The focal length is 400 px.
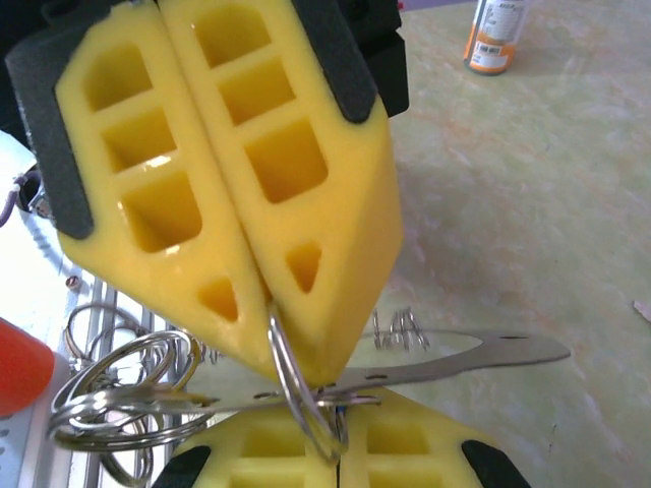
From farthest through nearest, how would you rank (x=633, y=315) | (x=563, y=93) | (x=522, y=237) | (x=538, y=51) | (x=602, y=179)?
(x=538, y=51), (x=563, y=93), (x=602, y=179), (x=522, y=237), (x=633, y=315)

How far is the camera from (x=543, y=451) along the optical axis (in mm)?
238

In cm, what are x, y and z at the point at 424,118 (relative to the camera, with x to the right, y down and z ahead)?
(10.3, -13.5, 42.1)

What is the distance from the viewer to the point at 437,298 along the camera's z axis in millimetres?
300

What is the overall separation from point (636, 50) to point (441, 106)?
27.0 cm

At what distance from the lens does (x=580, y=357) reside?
269mm

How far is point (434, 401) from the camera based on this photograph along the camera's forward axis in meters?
0.258

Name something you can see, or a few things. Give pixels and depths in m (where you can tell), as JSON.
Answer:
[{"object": "keyring", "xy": [289, 381]}, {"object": "small coil spring", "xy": [397, 327], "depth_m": 0.287}, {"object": "flat silver strip", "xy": [478, 354], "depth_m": 0.269}]

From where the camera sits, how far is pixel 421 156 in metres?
0.389

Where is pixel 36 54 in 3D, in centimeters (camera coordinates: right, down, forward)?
(-4.8, -3.1, 6.4)

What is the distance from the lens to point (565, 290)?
299 mm

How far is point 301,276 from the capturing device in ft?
0.182

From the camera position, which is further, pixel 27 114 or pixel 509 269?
pixel 509 269

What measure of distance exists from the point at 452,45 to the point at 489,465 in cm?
54.7

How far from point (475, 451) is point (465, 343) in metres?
0.233

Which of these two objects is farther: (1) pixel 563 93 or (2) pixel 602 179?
(1) pixel 563 93

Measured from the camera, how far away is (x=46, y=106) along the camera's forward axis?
61 mm

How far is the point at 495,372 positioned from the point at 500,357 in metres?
0.011
